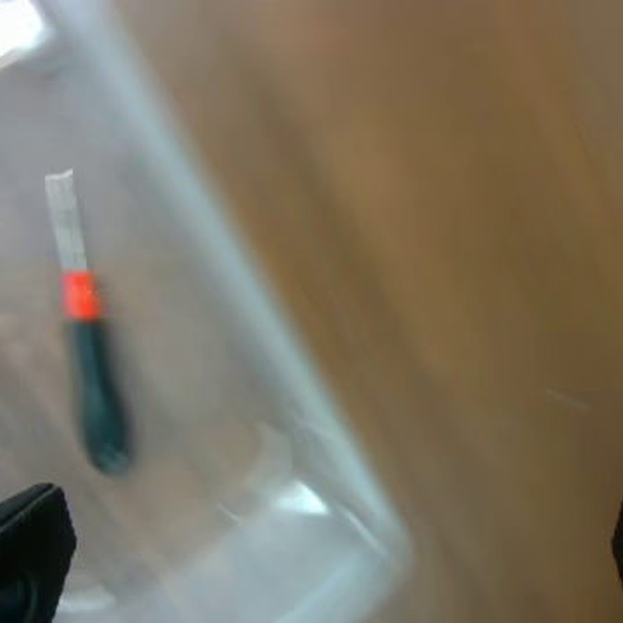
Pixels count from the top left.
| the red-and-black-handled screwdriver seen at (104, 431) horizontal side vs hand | Left |
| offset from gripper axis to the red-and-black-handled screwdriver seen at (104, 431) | 4.8 inches to the left, 4.0 inches down |
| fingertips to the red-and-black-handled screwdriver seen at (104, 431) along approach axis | 6.2 inches |
